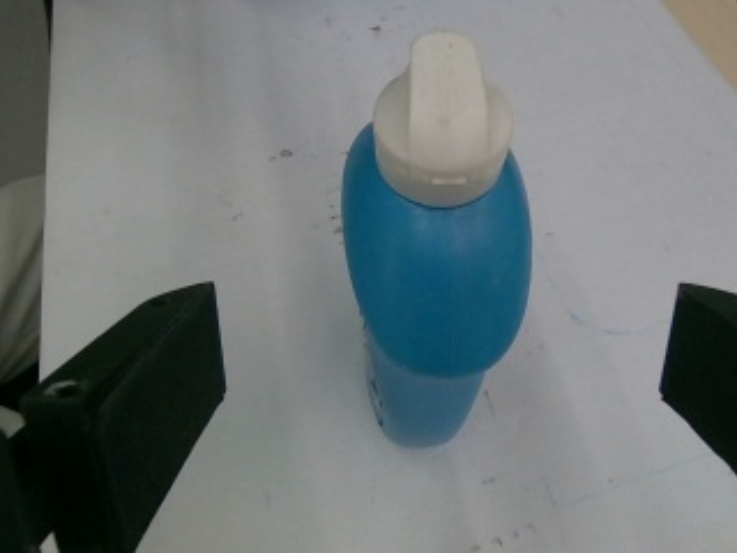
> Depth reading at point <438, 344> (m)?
0.128 m
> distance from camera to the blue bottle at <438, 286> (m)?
0.123 m
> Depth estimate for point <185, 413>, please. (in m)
0.083 m
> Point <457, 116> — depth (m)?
0.107 m
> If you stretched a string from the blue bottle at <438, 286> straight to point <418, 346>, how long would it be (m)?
0.017 m
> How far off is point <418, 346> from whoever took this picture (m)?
0.129 m
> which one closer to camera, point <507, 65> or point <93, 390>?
point <93, 390>
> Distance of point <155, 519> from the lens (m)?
0.250 m
